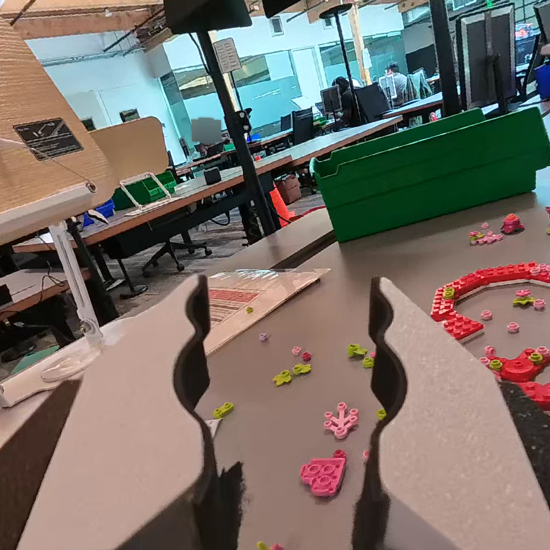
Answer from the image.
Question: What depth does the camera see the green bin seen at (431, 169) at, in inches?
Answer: 23.8 in.

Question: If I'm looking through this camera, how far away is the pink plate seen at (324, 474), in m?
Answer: 0.234 m.

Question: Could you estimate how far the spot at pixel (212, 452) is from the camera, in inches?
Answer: 3.0 in.

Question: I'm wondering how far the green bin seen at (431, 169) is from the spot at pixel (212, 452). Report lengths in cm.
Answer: 59.2 cm.

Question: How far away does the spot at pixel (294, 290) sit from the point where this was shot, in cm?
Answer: 51.5 cm.

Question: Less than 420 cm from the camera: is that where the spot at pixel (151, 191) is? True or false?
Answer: True.

